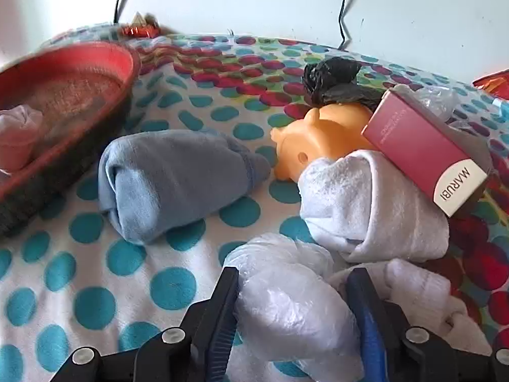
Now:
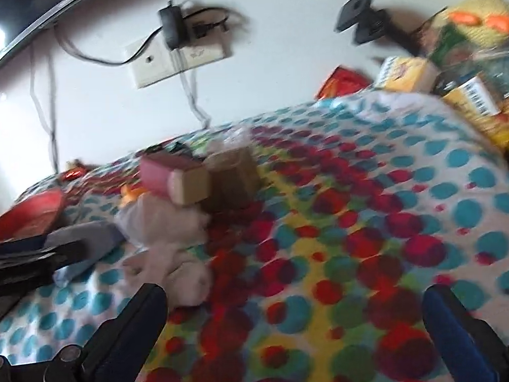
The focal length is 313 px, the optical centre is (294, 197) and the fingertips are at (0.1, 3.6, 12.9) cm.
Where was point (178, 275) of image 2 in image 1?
[465, 341]
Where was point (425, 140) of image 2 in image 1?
out of view
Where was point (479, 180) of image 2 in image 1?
out of view
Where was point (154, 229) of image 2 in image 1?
[391, 232]
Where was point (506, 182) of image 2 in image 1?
out of view
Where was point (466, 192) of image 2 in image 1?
out of view
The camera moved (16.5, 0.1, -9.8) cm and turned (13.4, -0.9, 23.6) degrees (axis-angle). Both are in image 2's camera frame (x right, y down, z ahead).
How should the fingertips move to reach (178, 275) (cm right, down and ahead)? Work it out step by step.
In image 1: (465, 341)
Lens distortion: too large to triangulate
Depth by eye ≈ 18.6 cm
Right of the camera ≈ -7.4 cm
Down from the camera ≈ 5.0 cm
From the fingertips = (right, down, depth) − fingertips = (-7.4, 5.0, 18.6) − (0.1, 3.6, 12.9) = (-7.5, 1.4, 5.7) cm
Between the fingers? no
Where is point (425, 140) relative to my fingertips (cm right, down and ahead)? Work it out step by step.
In image 1: out of view, so can't triangulate
Depth by eye ≈ 29.3 cm
Right of the camera ≈ 13.2 cm
Down from the camera ≈ -5.8 cm
From the fingertips = (right, down, depth) − fingertips = (13.2, -5.8, 29.3) − (0.1, 3.6, 12.9) = (13.1, -9.4, 16.4) cm
Between the fingers? no
